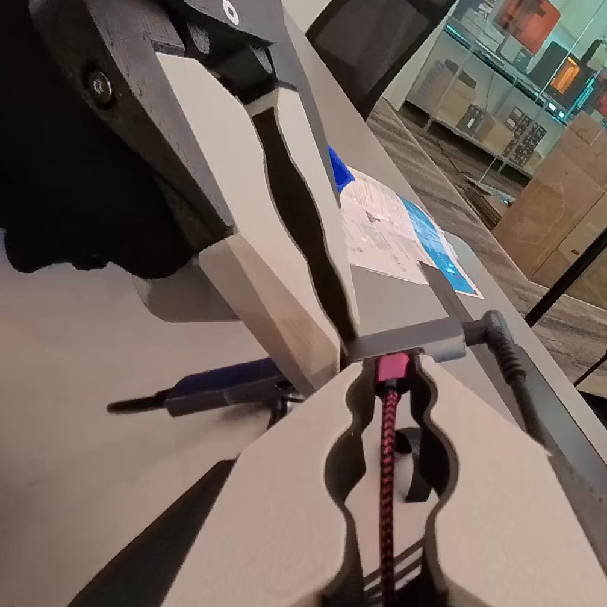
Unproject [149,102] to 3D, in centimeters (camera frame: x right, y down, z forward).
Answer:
(-3.0, -4.0, 12.4)

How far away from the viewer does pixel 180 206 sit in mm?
134

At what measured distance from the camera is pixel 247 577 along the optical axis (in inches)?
2.61

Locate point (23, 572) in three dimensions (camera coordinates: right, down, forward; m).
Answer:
(-0.109, 0.109, 0.196)

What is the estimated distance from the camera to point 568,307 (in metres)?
3.390

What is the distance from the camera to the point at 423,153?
458.2 cm

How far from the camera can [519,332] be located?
2.082ft

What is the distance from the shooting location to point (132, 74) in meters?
0.122

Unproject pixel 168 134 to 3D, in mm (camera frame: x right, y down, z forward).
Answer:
(-27, -34, 124)

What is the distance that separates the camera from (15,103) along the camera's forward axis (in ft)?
0.462

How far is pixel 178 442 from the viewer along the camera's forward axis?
0.275 m

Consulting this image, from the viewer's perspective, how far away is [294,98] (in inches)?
7.22
